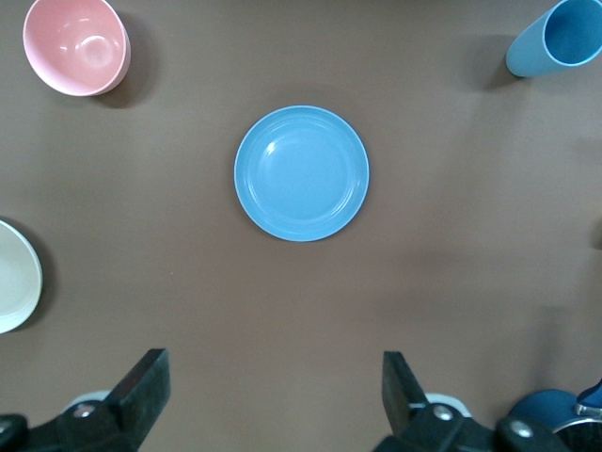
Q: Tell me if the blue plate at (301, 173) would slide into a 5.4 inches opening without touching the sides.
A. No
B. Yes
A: A.
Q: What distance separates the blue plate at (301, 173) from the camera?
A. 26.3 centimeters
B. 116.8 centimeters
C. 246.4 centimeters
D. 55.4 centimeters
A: D.
